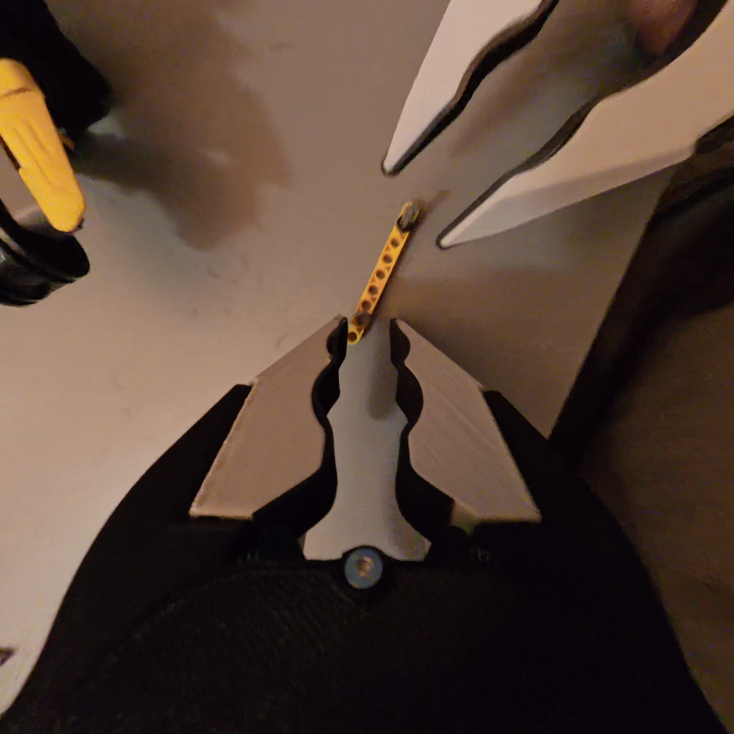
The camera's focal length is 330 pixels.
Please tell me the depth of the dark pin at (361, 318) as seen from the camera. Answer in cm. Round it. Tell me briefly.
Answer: The camera depth at the dark pin at (361, 318) is 16cm.
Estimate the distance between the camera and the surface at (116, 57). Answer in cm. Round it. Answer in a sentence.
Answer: The distance between the camera and the surface at (116, 57) comes out to 16cm.
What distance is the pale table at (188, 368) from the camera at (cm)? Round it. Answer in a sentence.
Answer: The pale table at (188, 368) appears at a camera distance of 17cm.
